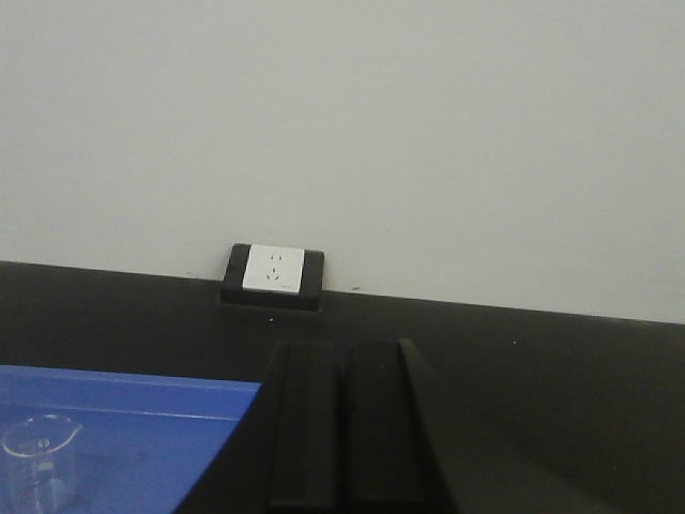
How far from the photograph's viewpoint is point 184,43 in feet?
2.56

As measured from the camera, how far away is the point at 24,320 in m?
0.69

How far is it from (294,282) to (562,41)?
520 millimetres

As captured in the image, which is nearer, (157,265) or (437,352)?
(437,352)

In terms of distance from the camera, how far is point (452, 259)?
85.9 cm

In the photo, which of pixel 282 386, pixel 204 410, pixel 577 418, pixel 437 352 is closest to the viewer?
pixel 282 386

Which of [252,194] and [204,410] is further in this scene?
[252,194]

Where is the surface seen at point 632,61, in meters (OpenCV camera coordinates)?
(0.418, -0.254, 0.773)

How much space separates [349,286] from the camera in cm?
87.4

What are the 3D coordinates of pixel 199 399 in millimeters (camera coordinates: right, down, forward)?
(-138, 158, 520)

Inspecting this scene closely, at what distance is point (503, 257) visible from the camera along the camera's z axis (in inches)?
33.72

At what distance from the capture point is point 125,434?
1.601ft

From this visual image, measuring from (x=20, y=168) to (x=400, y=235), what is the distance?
1.968 ft

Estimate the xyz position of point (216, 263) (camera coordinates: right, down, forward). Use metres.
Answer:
(-0.203, 0.042, 0.863)

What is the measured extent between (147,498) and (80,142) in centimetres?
58.2

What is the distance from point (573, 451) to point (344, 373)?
0.53 metres

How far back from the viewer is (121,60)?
2.585 feet

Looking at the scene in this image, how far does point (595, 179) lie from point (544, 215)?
0.09 metres

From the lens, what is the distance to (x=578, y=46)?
0.77 meters

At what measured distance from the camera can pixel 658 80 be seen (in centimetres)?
78.0

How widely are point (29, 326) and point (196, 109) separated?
0.37m

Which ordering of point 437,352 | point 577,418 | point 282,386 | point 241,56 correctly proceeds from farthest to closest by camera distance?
1. point 241,56
2. point 437,352
3. point 577,418
4. point 282,386

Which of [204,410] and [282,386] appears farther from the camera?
[204,410]
